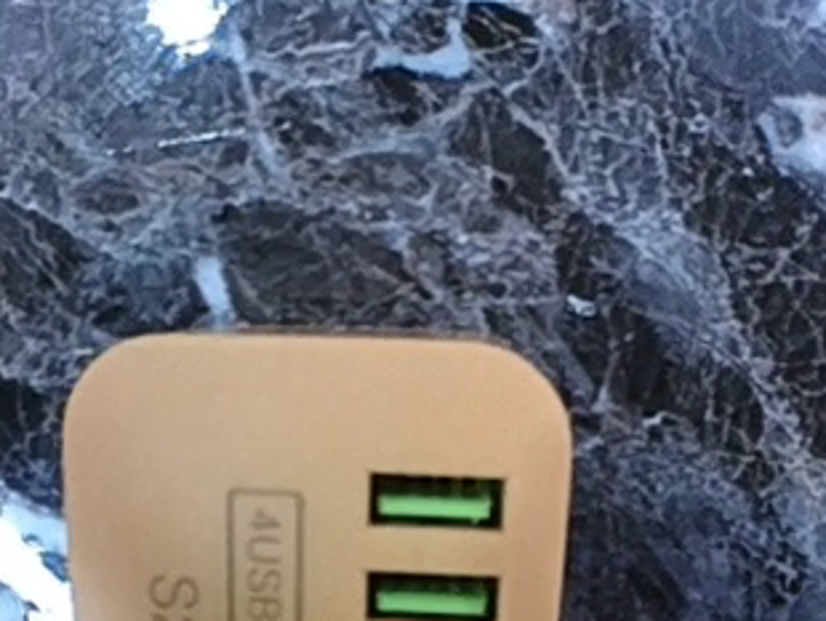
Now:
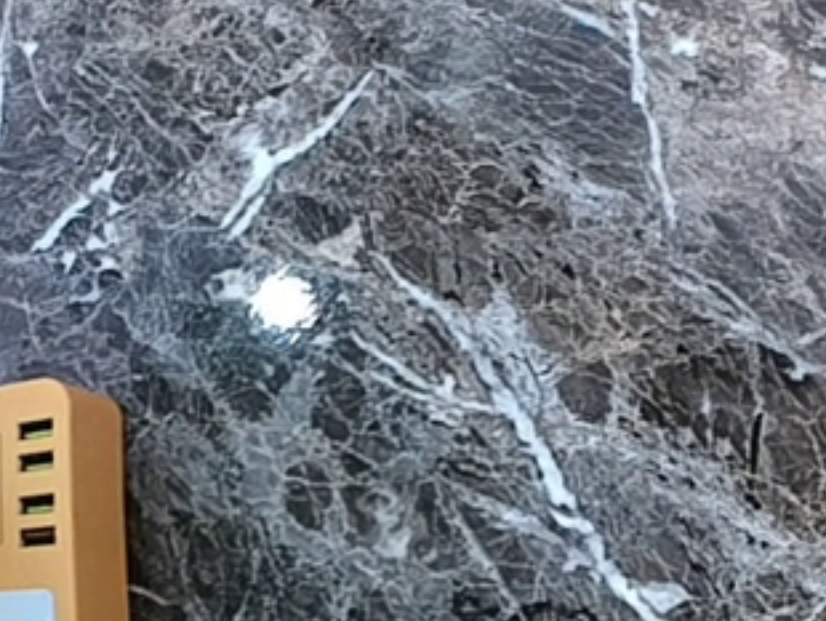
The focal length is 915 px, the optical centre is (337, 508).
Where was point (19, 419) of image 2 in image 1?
[376, 465]
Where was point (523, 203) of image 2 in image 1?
out of view
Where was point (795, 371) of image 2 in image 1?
out of view
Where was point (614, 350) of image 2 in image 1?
out of view
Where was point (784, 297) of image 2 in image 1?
out of view
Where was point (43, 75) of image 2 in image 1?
out of view
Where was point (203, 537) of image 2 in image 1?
out of view
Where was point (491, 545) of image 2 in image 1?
out of view
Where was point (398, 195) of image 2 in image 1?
out of view
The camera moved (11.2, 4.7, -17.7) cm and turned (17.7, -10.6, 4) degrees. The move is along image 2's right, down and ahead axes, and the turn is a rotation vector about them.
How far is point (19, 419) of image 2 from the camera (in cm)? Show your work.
In image 1: (376, 465)
Lens distortion: too large to triangulate
Estimated depth ~ 25.6 cm
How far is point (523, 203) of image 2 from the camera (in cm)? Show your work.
In image 1: out of view, so can't triangulate
Estimated depth ~ 25.5 cm
